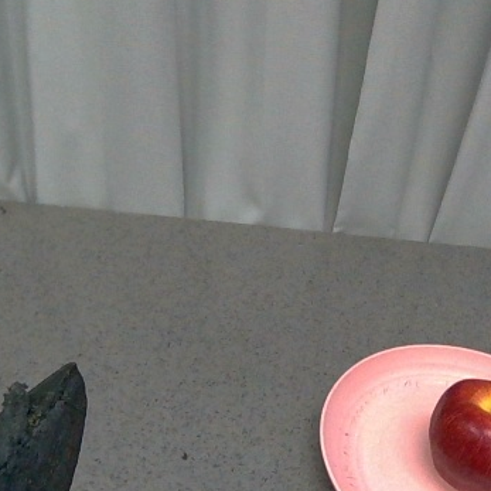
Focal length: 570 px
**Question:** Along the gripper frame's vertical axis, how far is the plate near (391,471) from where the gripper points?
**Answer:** Down by 270mm.

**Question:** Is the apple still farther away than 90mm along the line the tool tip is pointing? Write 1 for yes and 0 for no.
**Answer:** 1

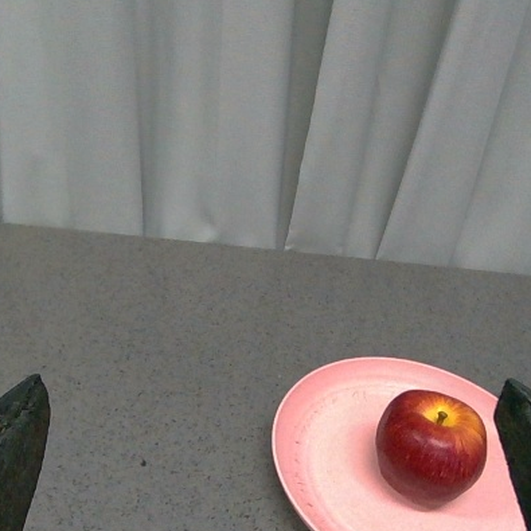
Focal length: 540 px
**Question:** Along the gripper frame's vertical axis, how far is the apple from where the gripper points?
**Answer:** Down by 210mm.

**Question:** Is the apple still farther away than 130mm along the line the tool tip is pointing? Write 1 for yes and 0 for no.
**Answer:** 1

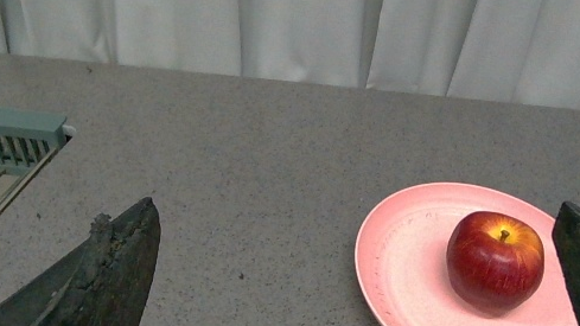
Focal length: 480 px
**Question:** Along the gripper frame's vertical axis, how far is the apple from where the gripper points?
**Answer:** Down by 209mm.

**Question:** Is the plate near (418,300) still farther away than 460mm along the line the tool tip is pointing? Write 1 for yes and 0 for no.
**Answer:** 0

